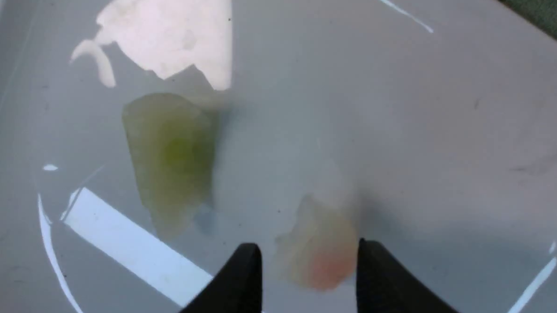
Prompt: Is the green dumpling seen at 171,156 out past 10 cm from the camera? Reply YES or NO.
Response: YES

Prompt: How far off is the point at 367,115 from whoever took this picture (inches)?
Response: approximately 6.3 in

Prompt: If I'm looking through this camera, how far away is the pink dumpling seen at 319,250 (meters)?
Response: approximately 0.175 m

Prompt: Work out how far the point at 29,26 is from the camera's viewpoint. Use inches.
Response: approximately 7.1 in

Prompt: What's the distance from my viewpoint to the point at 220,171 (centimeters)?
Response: approximately 18.0 cm

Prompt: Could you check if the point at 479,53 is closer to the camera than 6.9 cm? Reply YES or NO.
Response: NO

